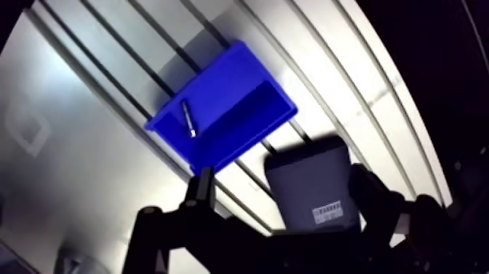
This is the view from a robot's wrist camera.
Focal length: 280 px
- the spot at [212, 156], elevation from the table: 0.042 m
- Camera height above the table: 0.364 m
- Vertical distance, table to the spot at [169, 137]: 0.026 m
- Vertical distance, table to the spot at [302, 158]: 0.020 m
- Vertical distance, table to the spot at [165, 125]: 0.018 m
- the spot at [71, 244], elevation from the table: 0.000 m
